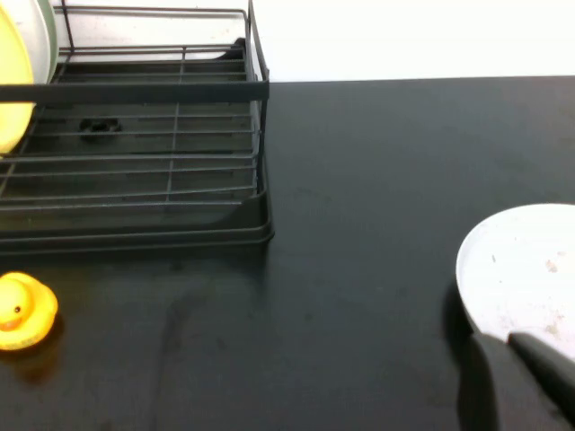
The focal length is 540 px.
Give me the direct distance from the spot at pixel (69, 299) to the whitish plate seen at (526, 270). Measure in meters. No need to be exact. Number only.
0.34
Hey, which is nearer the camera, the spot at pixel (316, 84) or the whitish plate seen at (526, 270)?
whitish plate seen at (526, 270)
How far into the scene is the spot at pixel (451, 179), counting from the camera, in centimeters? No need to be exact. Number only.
53
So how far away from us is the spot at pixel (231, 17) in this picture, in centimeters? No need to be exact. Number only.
67
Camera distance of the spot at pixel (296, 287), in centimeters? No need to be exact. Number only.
41
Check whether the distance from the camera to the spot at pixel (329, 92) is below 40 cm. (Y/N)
N
